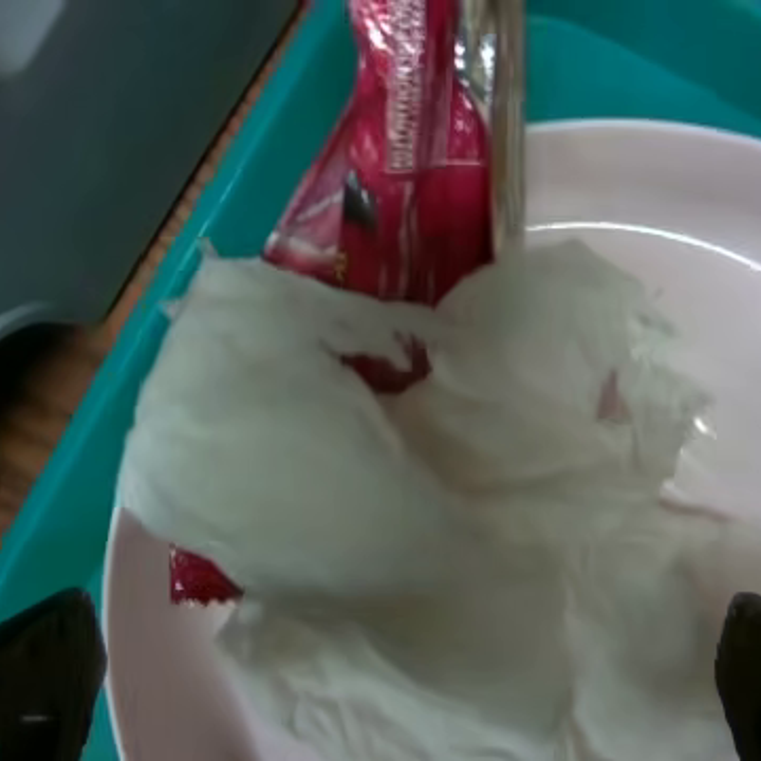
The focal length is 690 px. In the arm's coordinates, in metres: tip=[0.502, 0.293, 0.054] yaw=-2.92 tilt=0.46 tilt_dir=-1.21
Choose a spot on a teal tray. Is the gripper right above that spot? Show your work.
Teal tray: pixel (734, 64)
Spot straight below the gripper: (407, 617)
Error right in the image ~ 0.062 m
Error up in the image ~ 0.100 m
Image right, in the arm's axes = (cos(yaw), sin(yaw)) = (cos(-2.92), sin(-2.92)) = (-0.976, -0.220)
Image up, in the arm's axes = (-sin(yaw), cos(yaw)) = (0.220, -0.976)
Move = error right * image right + error up * image up = 0.062 * (-0.976, -0.220) + 0.100 * (0.220, -0.976) = (-0.039, -0.111) m
Target = tip + move = (0.502, 0.293) + (-0.039, -0.111) = (0.463, 0.182) m
Distance to move = sqrt((-0.039)**2 + (-0.111)**2) = 0.118 m
Lined up (within 0.02 m)? 0.118 >= 0.02, so no
